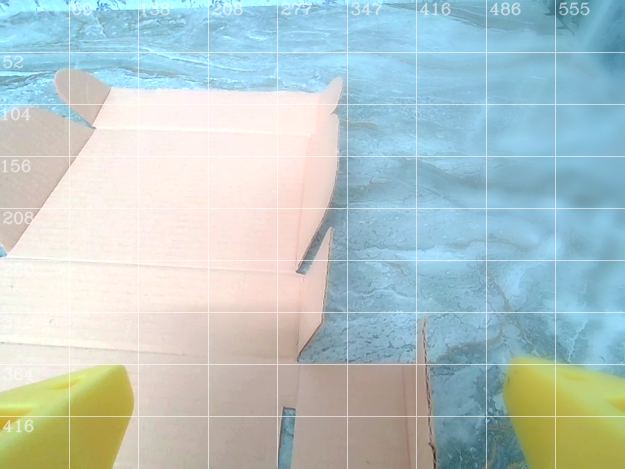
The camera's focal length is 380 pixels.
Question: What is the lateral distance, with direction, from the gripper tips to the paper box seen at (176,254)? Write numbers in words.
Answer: three inches to the left

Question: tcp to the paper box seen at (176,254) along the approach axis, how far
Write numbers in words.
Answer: four inches

